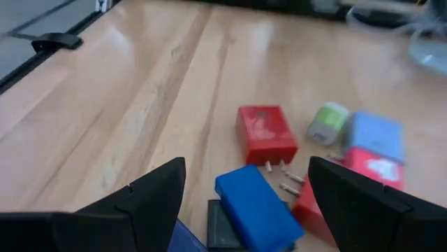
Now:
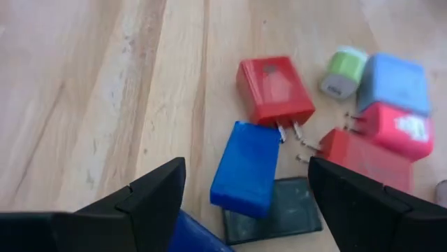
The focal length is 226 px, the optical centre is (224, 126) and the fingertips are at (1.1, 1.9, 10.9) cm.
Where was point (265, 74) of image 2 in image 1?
[258, 117]
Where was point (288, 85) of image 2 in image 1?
[277, 126]
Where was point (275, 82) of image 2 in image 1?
[266, 124]
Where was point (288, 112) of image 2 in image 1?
[275, 147]
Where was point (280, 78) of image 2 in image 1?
[271, 121]
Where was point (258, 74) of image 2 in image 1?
[252, 116]
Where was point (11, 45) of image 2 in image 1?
[72, 82]
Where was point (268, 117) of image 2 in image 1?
[257, 150]
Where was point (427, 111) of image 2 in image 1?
[400, 160]
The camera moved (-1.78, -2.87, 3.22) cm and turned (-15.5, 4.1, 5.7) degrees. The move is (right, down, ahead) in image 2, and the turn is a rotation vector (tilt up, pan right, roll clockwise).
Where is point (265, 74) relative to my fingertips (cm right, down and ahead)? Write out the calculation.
Same point in image 1: (258, 117)
Lens distortion: small
Without the rotation = (258, 117) rotated by (15.5, -4.1, -5.7) degrees = (239, 51)
Parallax in x = 239 - 265 = -26 px
Pixels from centre = 239 - 224 = 15 px
Depth = (focal length × move right - pixels from centre × move ahead) / parallax = (226 × (-1.78) - 15 × 3.22) / (-26) = (-402.28 - 48.3) / (-26) = -450.58 / (-26) = 17.3 cm
Right of the camera = (x - centre x) × depth / focal length = (265 - 224) × 17.3 / 226 = 3.1 cm
Down from the camera = (y - centre y) × depth / focal length = (74 - 126) × 17.3 / 226 = -4.0 cm
Offset = (right, down, depth) - fingertips = (3.1, -4.0, 17.3) - (1.1, 1.9, 10.9) = (2.0, -5.9, 6.4) cm
Between the fingers? no
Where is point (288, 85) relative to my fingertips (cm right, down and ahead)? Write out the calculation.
Same point in image 1: (277, 126)
Lens distortion: small
Without the rotation = (277, 126) rotated by (15.5, -4.1, -5.7) degrees = (259, 59)
Parallax in x = 259 - 288 = -29 px
Pixels from centre = 259 - 224 = 35 px
Depth = (focal length × move right - pixels from centre × move ahead) / parallax = (226 × (-1.78) - 35 × 3.22) / (-29) = (-402.28 - 112.7) / (-29) = -514.98 / (-29) = 17.8 cm
Right of the camera = (x - centre x) × depth / focal length = (288 - 224) × 17.8 / 226 = 5.0 cm
Down from the camera = (y - centre y) × depth / focal length = (85 - 126) × 17.8 / 226 = -3.2 cm
Offset = (right, down, depth) - fingertips = (5.0, -3.2, 17.8) - (1.1, 1.9, 10.9) = (3.9, -5.1, 6.9) cm
Between the fingers? no
